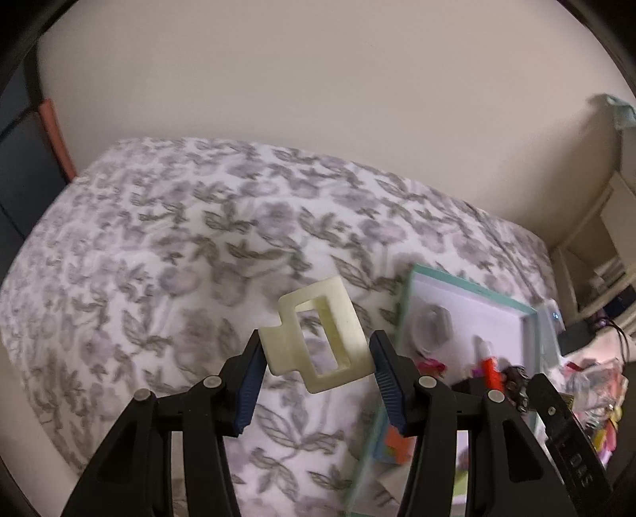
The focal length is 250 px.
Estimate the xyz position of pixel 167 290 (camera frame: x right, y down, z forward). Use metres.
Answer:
(-0.191, 0.022, 0.270)

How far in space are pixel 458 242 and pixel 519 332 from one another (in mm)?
175

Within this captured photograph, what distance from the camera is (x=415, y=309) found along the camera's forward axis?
0.276m

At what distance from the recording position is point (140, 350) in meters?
0.224

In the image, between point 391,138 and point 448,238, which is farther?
point 391,138

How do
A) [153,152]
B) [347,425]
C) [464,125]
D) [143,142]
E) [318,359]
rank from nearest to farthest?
[347,425] → [318,359] → [464,125] → [153,152] → [143,142]

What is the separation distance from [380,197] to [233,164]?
0.277 meters

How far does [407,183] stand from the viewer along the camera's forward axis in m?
0.408

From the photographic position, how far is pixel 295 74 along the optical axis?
1.097 feet

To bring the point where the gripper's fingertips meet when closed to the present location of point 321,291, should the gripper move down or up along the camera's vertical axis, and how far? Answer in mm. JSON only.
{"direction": "up", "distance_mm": 27}

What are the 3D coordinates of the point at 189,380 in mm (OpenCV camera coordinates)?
(-135, 114, 217)

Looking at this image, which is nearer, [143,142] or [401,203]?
[401,203]

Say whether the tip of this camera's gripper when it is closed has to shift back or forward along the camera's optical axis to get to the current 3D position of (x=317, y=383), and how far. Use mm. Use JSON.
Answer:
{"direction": "back", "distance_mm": 28}

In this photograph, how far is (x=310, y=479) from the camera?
174mm

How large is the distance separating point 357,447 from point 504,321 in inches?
10.31

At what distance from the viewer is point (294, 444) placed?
0.635 ft

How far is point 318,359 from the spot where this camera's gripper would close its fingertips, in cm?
12.5

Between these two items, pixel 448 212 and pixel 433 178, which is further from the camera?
pixel 433 178

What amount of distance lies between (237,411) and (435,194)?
1.496 ft

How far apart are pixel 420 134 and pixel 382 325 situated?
1.107 feet

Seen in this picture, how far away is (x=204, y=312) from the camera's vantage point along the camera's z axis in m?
0.260

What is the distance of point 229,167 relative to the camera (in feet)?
1.332

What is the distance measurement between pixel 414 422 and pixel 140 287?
13.36 inches

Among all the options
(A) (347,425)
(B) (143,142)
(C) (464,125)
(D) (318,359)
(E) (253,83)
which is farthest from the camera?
(B) (143,142)

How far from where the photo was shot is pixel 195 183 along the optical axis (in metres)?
0.381

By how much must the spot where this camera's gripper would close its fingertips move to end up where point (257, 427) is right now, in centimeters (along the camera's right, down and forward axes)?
(-5.8, 11.6, 6.9)

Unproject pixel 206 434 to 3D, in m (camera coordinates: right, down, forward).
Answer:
(-0.030, 0.044, 0.052)
